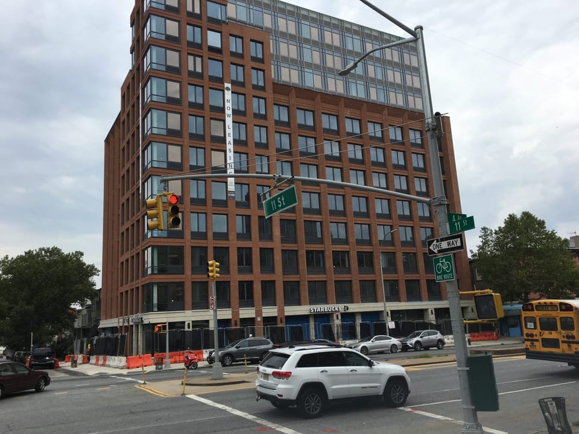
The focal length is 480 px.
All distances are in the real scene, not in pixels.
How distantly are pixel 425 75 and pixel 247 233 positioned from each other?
133 feet

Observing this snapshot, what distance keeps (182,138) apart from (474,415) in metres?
43.8

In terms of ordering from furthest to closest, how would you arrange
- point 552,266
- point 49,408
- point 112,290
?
point 112,290 > point 552,266 > point 49,408

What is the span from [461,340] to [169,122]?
4369 cm

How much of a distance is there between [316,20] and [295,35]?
13.9ft

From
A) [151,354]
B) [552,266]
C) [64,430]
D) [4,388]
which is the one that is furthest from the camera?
[552,266]

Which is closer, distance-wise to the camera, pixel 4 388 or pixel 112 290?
pixel 4 388

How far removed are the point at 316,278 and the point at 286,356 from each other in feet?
133

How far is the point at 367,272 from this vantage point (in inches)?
2240

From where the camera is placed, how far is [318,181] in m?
12.7

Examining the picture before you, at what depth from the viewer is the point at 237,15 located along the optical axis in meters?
56.4

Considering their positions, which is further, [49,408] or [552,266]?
[552,266]

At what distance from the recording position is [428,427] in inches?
431

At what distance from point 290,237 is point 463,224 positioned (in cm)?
4359

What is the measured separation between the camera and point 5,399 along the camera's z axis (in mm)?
18703

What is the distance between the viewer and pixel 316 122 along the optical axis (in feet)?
189

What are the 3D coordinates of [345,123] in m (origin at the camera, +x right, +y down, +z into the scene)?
(6.91, -11.54, 59.47)

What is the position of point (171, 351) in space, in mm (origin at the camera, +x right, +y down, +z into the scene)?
(-10487, 11989, 42719)

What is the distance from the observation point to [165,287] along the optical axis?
45.1 meters

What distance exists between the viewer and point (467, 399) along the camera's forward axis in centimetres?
862

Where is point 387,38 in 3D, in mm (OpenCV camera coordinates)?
(13697, -24991, 67125)

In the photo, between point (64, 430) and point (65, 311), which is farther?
point (65, 311)

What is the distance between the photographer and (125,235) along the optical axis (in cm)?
5650
